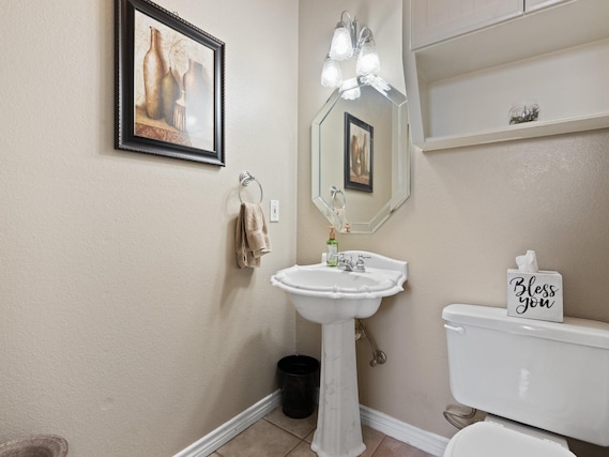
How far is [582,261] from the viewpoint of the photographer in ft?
3.90

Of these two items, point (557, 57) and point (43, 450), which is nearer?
point (43, 450)

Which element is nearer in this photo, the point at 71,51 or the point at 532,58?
the point at 71,51

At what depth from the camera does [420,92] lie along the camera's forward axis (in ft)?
4.51

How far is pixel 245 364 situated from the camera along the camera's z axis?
166 centimetres

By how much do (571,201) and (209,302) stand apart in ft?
4.97

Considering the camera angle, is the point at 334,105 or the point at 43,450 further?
the point at 334,105

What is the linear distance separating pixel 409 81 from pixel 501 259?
827 millimetres

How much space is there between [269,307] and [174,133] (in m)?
1.02

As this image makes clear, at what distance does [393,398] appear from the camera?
5.32ft

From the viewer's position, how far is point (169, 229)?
132cm

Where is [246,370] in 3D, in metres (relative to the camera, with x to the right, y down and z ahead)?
(-0.30, 0.74, 1.67)

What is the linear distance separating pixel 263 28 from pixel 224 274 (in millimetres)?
1310

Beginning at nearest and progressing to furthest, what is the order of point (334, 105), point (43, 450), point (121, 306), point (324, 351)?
point (43, 450) < point (121, 306) < point (324, 351) < point (334, 105)

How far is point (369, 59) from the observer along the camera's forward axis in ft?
5.12

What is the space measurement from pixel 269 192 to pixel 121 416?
3.86 feet

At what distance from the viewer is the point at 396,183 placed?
157 cm

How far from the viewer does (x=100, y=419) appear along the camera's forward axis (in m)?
1.13

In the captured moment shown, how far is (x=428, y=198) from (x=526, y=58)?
2.12 feet

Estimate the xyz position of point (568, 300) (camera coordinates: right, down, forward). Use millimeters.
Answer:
(987, 268, 1216)

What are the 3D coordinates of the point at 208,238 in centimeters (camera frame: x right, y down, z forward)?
(-44, 4, 146)

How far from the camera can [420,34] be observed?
1245 mm

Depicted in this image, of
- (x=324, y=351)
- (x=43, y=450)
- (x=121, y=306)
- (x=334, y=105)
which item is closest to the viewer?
(x=43, y=450)
